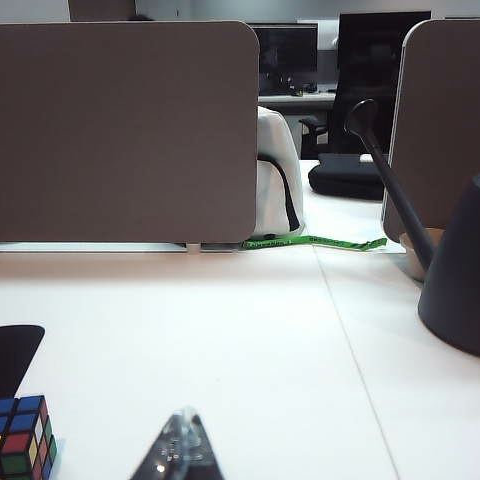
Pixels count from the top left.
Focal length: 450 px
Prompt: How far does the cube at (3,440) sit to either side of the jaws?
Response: left 5.8 in

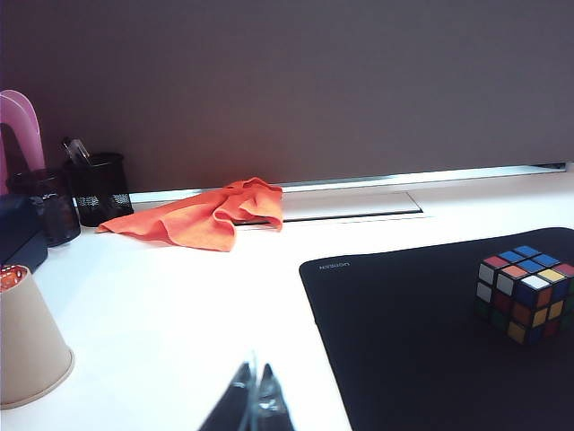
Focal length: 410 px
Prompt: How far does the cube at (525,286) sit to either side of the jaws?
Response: right 7.6 in

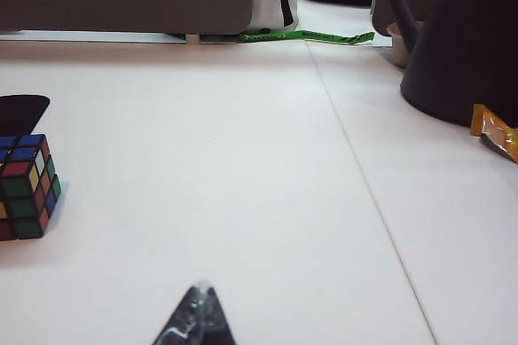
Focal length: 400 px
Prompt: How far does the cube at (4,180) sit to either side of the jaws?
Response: left 6.1 in

